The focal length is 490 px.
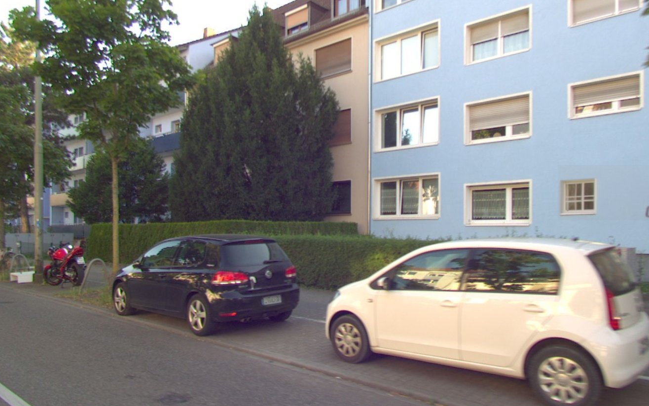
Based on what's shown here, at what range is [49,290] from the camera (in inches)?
506

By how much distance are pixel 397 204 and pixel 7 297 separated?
1328cm

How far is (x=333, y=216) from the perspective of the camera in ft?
71.0

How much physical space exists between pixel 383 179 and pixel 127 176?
14.5m

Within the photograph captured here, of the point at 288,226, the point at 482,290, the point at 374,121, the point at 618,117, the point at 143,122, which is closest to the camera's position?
the point at 482,290

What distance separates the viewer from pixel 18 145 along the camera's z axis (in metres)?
16.0

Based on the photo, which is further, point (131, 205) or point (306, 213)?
point (131, 205)

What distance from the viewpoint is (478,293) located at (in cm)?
474

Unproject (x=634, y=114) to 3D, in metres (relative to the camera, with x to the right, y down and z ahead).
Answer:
(8.72, -2.42, 13.95)

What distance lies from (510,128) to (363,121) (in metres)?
6.03

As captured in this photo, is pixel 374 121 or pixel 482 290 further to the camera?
pixel 374 121

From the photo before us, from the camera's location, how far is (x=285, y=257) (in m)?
7.85

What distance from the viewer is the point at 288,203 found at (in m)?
18.9

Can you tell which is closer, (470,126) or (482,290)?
(482,290)

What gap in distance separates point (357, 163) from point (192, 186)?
6.84 m

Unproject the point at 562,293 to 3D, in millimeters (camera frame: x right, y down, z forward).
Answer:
(2076, 771, 4265)

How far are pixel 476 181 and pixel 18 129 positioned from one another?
50.5ft

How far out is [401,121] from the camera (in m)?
19.7

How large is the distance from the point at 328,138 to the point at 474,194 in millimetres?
6399

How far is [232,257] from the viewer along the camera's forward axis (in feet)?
23.6

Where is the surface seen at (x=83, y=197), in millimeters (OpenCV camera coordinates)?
(-12877, -304, 26347)

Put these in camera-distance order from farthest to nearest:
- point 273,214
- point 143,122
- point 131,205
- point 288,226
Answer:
point 131,205
point 273,214
point 288,226
point 143,122

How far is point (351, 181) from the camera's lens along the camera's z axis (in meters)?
21.0
